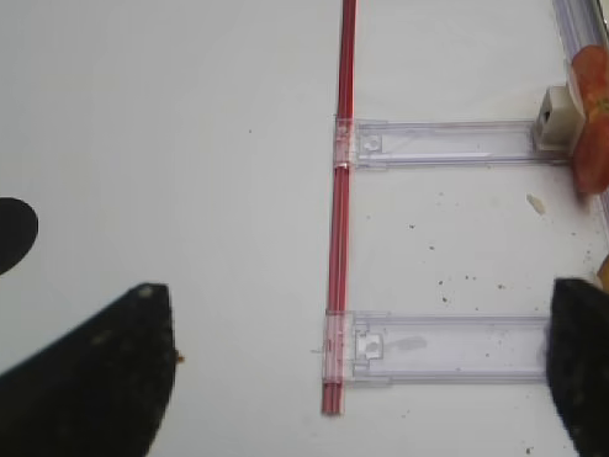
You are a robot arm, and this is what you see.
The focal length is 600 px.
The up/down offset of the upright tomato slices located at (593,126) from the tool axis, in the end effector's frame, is 1.0 inches down.
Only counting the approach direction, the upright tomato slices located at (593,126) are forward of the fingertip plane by 9.2 inches.
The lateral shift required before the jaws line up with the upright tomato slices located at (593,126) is 5.4 inches right.
